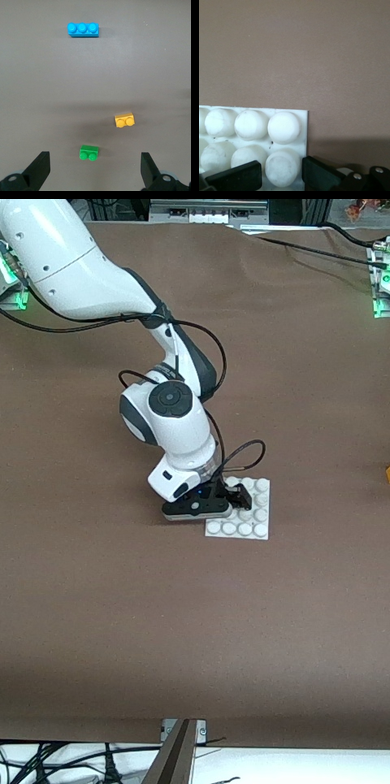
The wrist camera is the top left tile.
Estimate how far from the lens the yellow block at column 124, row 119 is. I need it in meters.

0.506 meters

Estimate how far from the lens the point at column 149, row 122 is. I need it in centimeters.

54.6 centimeters

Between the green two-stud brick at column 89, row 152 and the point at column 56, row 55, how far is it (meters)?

0.350 meters

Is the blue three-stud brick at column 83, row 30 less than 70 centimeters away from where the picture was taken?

yes

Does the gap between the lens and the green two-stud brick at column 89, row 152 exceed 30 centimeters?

yes

